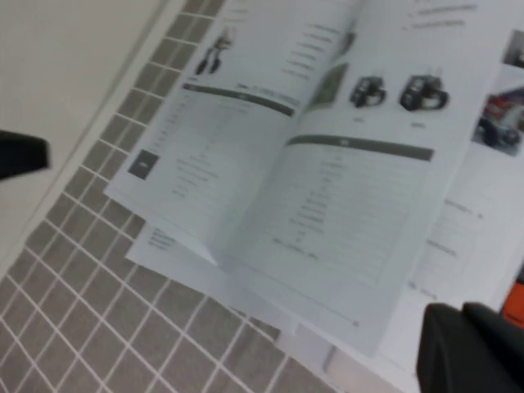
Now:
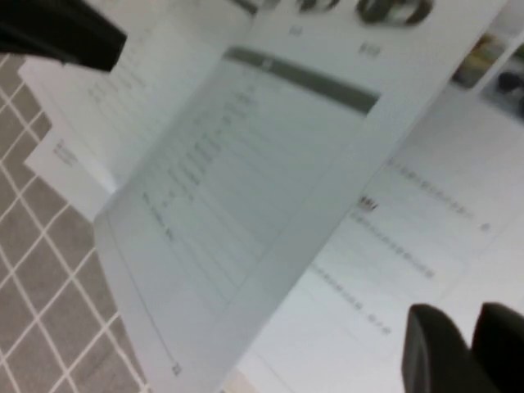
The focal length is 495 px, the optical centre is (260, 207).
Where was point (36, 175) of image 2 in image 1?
[136, 265]
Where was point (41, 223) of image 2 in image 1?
[148, 301]
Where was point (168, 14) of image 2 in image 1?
[226, 128]
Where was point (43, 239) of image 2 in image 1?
[153, 312]
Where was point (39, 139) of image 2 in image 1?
[133, 238]
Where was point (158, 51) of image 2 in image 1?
[224, 153]
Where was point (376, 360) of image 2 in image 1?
hidden
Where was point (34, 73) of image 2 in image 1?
[118, 189]
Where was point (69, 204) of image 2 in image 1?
[169, 279]
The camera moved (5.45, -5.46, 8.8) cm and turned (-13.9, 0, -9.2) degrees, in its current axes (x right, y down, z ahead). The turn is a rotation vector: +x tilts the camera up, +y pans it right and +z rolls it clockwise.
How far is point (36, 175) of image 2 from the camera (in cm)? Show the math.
Same point in image 1: (136, 265)
Lens distortion: small
Corrected for the turn = (136, 265) rotated by (13.9, 0, 9.2) degrees = (137, 124)
Disparity in x = 137 − 36 = 101 px
Pixels from centre = 137 − 260 = -123 px
Depth = (focal length × move right − pixels from centre × move ahead) ÷ disparity = (495 × 5.45 − (-123) × 8.8) ÷ 101 = (2697.75 − (-1082.4)) ÷ 101 = 3780.15 ÷ 101 = 37.4 cm
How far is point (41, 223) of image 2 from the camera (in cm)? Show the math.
Same point in image 1: (148, 301)
Lens distortion: small
Corrected for the turn = (148, 301) rotated by (13.9, 0, 9.2) degrees = (145, 161)
Disparity in x = 145 − 41 = 104 px
Pixels from centre = 145 − 260 = -115 px
Depth = (focal length × move right − pixels from centre × move ahead) ÷ disparity = (495 × 5.45 − (-115) × 8.8) ÷ 104 = (2697.75 − (-1012)) ÷ 104 = 3709.75 ÷ 104 = 35.7 cm
